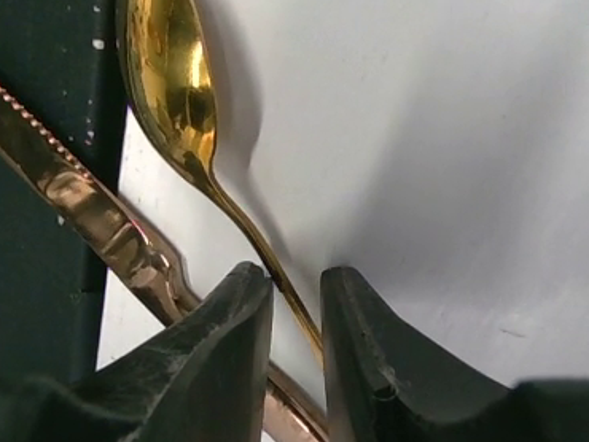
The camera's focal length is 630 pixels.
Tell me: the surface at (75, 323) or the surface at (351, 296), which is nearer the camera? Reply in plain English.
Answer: The surface at (351, 296), it seems.
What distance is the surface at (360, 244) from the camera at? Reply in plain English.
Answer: Approximately 14.3 centimetres.
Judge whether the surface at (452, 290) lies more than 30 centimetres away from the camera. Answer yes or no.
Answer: no
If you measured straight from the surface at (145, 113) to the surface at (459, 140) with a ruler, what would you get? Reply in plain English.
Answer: About 6.7 centimetres apart.
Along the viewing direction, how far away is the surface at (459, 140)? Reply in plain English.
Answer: Somewhere near 12.1 centimetres.
